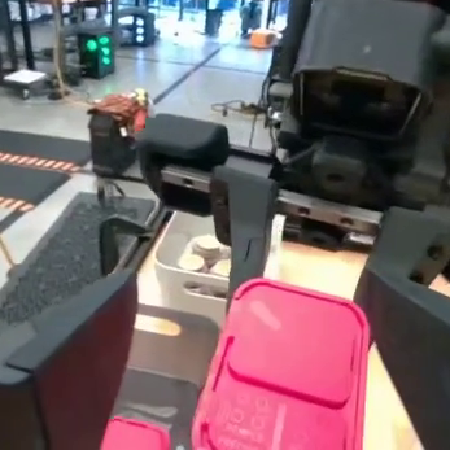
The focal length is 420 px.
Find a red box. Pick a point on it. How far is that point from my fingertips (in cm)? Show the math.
Where the fingertips would meet: at (249, 294), depth ≈ 11.0 cm
Red box: at (283, 396), depth ≈ 12.4 cm
Forward = object depth − fingertip depth = 12.4 − 11.0 = 1.4 cm
Right of the fingertips ≈ 1.1 cm
Down from the fingertips ≈ 3.3 cm
Straight-line distance = √(forward² + right² + down²) = √(1.4² + 1.1² + 3.3²) = 3.7 cm
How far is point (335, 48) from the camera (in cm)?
14.8
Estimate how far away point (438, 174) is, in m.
0.187
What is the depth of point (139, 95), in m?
3.064
